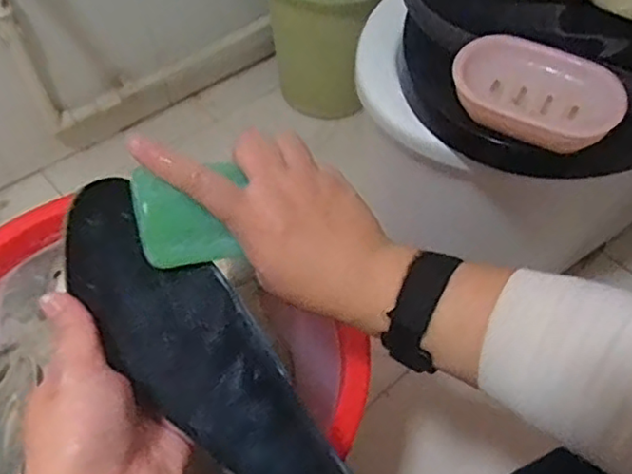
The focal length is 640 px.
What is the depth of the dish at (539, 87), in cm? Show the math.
Opposite edges: (452, 62), (623, 118)
Actual size ≈ 15.9 cm
Size in pixels = √((623 − 452)² + (118 − 62)²) = 180 px
Distance = focal length × actual size ÷ size in pixels = 640 × 15.9 ÷ 180 = 56.5 cm
